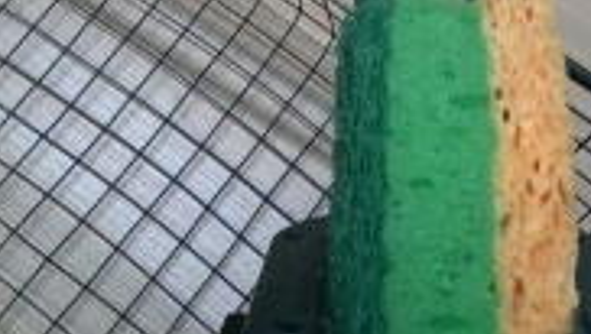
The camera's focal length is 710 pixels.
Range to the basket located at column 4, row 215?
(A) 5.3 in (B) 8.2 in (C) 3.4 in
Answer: (B) 8.2 in
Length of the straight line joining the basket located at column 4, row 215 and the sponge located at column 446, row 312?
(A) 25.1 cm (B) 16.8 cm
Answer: (B) 16.8 cm
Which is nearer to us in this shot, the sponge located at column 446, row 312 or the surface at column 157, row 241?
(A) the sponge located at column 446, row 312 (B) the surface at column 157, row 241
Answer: (A) the sponge located at column 446, row 312
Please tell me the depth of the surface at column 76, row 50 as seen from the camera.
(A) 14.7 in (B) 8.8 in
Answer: (B) 8.8 in
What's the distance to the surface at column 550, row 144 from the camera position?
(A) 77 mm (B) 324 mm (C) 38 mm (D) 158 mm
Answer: (A) 77 mm
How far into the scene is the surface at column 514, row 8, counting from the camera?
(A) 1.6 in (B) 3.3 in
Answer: (B) 3.3 in
